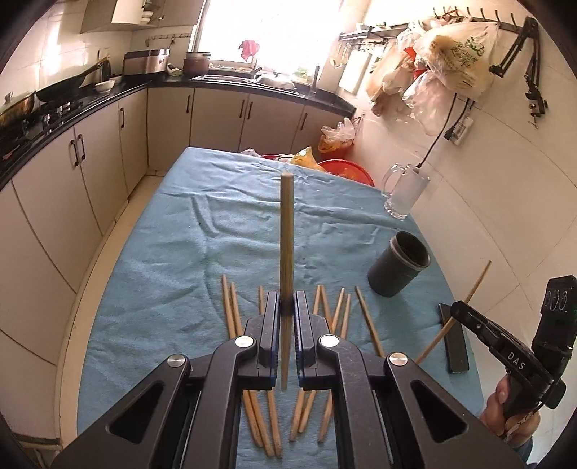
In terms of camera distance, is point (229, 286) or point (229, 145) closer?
point (229, 286)

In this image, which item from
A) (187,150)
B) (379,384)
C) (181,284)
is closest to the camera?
(379,384)

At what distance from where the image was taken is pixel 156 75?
3.290 feet

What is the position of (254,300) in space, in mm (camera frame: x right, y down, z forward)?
(-45, 84, 303)

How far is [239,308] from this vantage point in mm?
287

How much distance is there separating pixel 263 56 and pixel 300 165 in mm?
1369

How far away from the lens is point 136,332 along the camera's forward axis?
212 mm

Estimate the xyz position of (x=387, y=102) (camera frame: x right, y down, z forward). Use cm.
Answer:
(51.5, -70.6, 89.1)

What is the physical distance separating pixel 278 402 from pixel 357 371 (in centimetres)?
20.9

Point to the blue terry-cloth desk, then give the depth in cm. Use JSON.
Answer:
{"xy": [173, 253], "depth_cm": 31.3}

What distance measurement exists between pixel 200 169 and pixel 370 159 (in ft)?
3.08

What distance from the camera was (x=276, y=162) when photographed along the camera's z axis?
60.0cm

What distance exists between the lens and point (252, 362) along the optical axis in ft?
0.25

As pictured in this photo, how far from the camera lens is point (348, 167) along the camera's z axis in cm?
101.6

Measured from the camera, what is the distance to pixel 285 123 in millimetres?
1349

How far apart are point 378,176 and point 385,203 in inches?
18.66

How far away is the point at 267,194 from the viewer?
0.48 metres

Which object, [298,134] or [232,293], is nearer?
[232,293]
